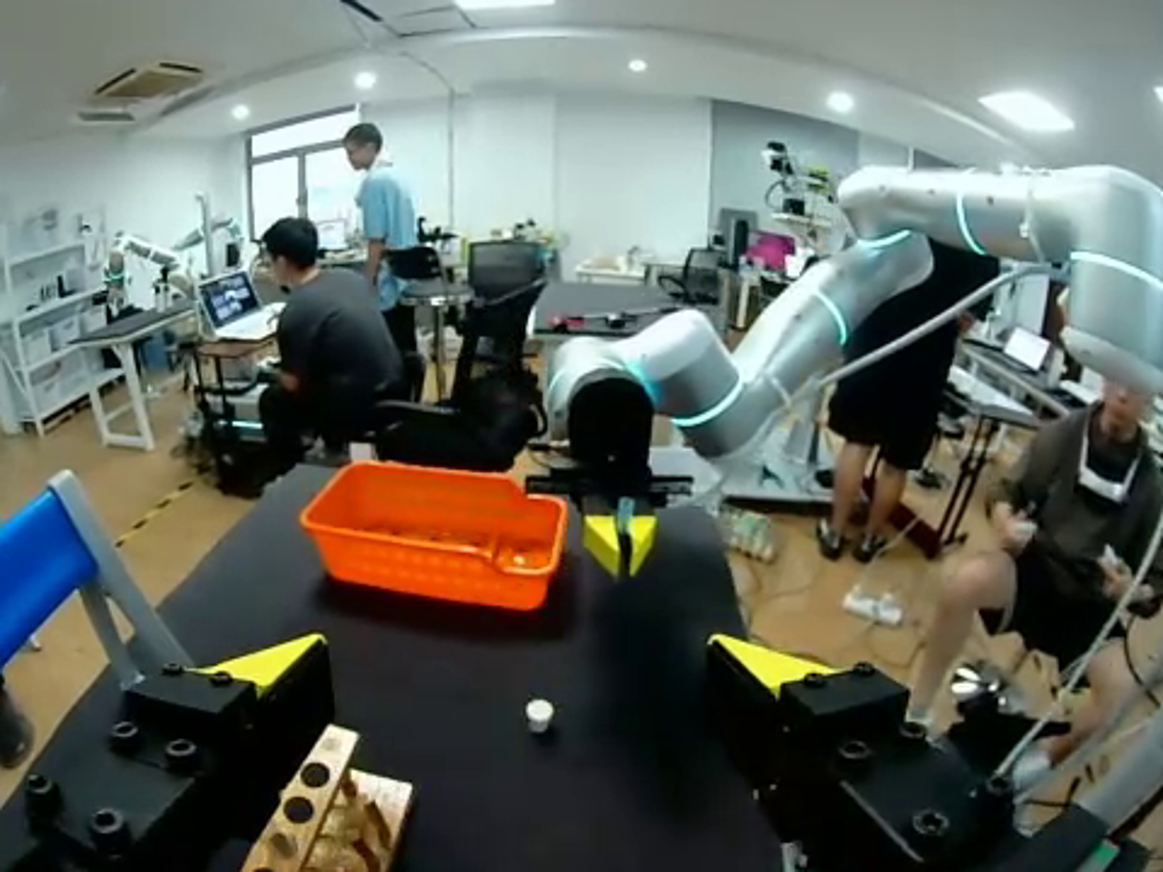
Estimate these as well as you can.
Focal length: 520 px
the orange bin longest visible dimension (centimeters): 32.1
